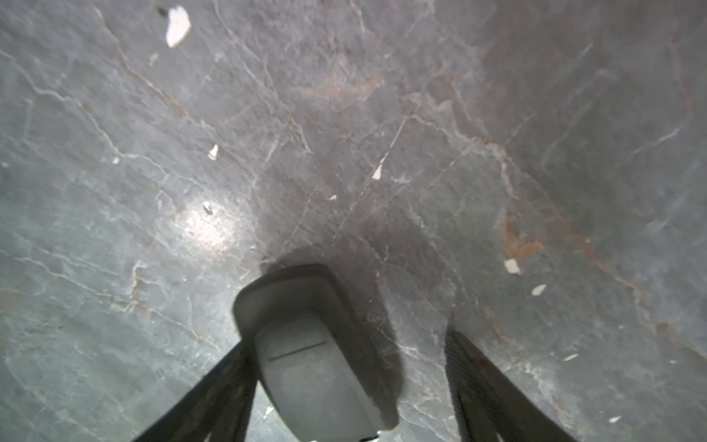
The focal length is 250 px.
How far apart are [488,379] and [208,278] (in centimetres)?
9.5

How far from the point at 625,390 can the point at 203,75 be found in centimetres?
19.3

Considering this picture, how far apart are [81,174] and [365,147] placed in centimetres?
9.4

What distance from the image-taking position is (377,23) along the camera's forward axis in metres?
0.072

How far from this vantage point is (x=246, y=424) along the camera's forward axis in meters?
0.085

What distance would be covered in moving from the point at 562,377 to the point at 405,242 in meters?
0.086

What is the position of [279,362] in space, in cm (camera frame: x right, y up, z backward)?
(-2.4, -4.6, -8.0)

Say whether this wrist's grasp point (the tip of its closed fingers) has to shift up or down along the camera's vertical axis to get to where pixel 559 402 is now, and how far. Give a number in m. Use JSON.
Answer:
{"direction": "down", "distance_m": 0.024}

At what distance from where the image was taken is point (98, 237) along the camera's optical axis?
0.086 meters

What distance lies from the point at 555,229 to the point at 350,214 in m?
0.072

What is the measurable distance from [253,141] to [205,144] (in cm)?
1.5

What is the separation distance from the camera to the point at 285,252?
0.088m

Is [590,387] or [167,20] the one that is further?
[590,387]

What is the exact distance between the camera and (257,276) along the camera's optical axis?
90mm

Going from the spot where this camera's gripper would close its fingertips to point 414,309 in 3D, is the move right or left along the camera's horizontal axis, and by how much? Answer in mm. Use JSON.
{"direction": "right", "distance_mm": 23}

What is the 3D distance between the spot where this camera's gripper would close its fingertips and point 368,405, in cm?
1.7

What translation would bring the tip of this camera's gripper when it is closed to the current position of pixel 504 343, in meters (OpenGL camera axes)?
(0.059, 0.002, -0.001)

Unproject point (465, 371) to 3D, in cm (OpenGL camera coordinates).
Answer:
(3.7, -4.9, -8.1)

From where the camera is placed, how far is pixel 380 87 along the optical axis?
76 millimetres

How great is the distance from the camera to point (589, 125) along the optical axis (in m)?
0.078

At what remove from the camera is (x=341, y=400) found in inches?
3.32

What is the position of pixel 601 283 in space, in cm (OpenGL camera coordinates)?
(9.1, -2.5, -9.1)

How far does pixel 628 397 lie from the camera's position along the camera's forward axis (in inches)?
4.05
